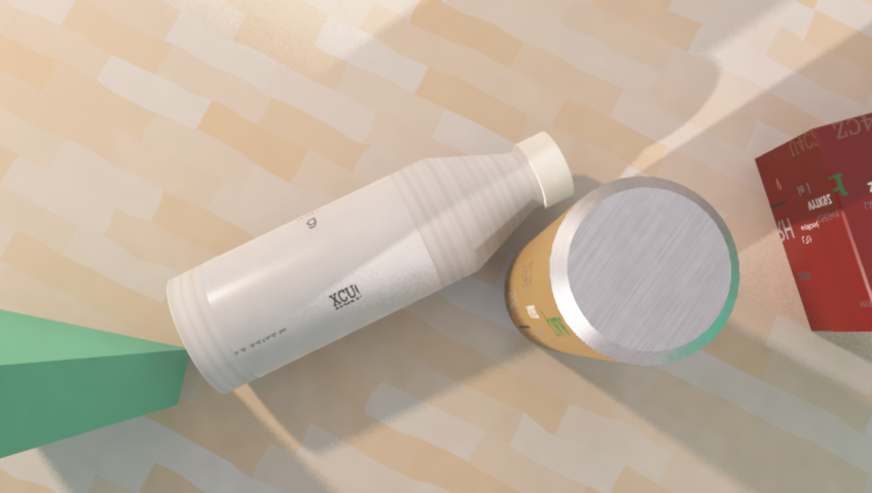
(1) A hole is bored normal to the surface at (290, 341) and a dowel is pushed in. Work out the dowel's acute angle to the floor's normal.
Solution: 49 deg.
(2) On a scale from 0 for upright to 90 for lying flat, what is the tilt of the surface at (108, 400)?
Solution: 0 deg.
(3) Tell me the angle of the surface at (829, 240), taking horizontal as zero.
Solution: 90 deg.
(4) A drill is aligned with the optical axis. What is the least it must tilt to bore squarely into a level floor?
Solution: 6 deg.
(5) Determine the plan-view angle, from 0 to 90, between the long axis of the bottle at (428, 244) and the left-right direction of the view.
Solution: 26 deg.
